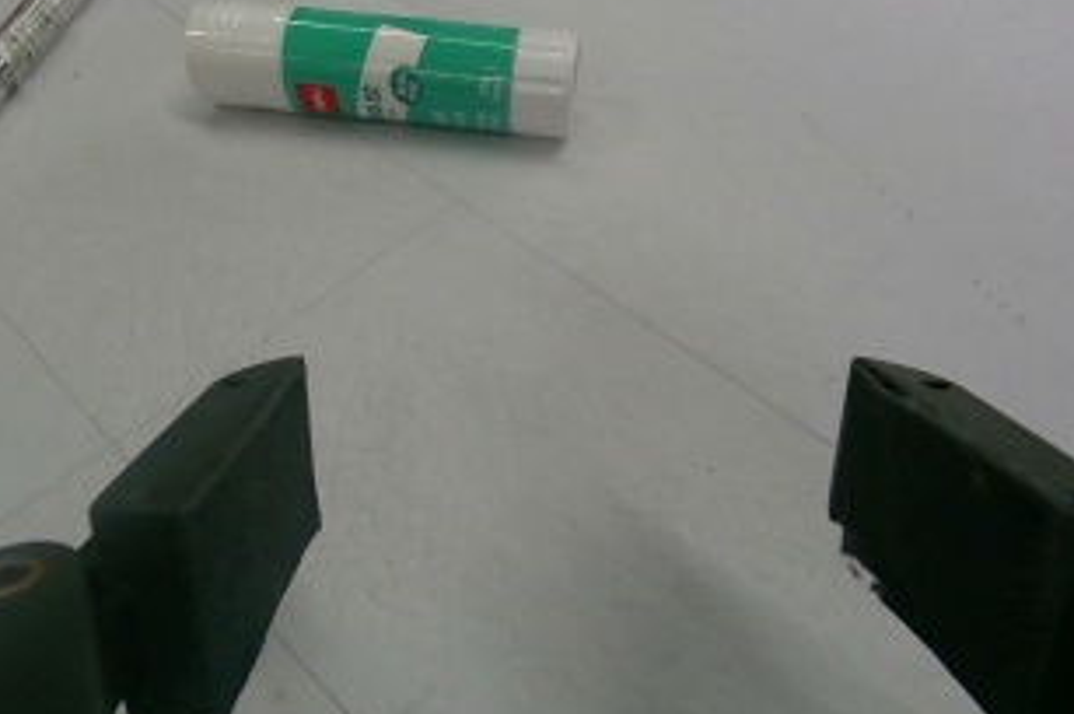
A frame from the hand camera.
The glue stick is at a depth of 18.1 centimetres.
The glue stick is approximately 2.4 centimetres in width.
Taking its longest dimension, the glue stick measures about 9.5 centimetres.
